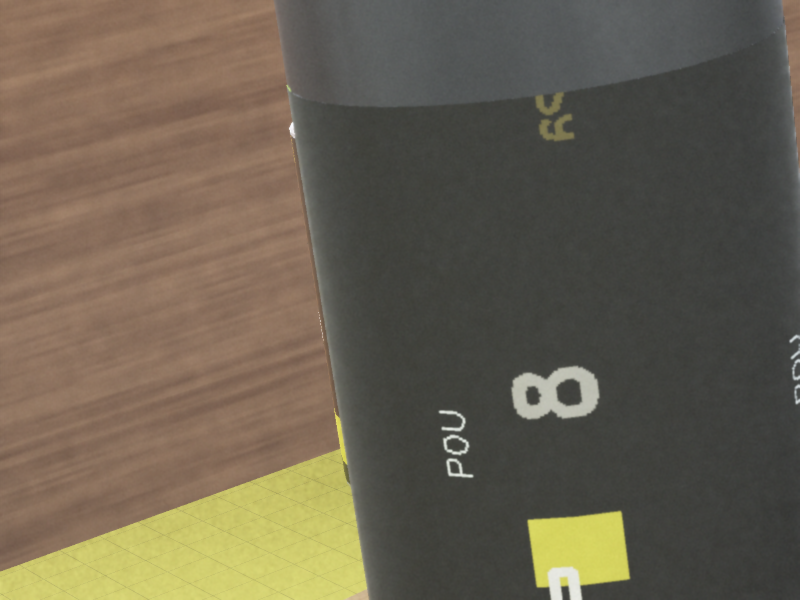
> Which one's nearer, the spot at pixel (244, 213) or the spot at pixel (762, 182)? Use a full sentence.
In the depth comparison of the spot at pixel (244, 213) and the spot at pixel (762, 182), the closer one is the spot at pixel (762, 182).
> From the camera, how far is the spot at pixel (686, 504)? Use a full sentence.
The spot at pixel (686, 504) appears at a camera distance of 38.1 centimeters.
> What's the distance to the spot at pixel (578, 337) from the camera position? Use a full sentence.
The depth at the spot at pixel (578, 337) is 37.1 centimeters.
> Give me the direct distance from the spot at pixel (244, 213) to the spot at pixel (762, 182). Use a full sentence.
The spot at pixel (762, 182) lies at a distance from the spot at pixel (244, 213) of about 63.3 centimeters.
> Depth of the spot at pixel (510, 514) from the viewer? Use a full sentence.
From the viewpoint of this photo, the spot at pixel (510, 514) is 38.2 centimeters away.
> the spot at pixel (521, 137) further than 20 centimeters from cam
yes
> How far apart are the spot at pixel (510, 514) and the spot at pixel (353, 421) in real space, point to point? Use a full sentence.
distance from the spot at pixel (510, 514) to the spot at pixel (353, 421) is roughly 3.7 centimeters
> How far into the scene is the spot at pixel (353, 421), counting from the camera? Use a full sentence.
The spot at pixel (353, 421) sits 40.3 centimeters from the camera.
